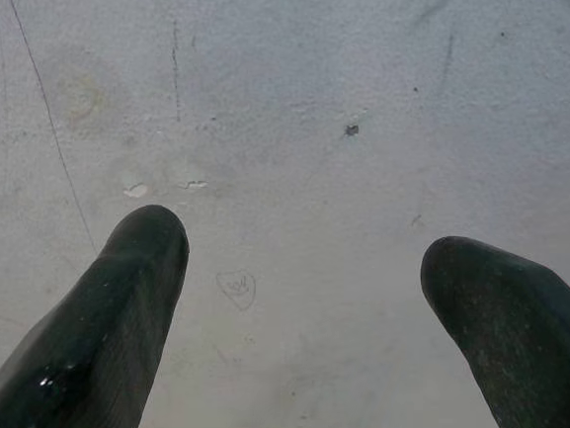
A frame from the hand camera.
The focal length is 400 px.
Compute the depth of the spot at pixel (243, 67) in camera coordinates. Give it in mm.
about 233 millimeters
Say whether the spot at pixel (507, 278) sits closer to the lens than the spot at pixel (82, 66) does.
yes
Say the depth of the spot at pixel (27, 72). Give it in mm.
about 239 millimeters
Is the spot at pixel (117, 243) less than 30 millimeters from the camera?
no
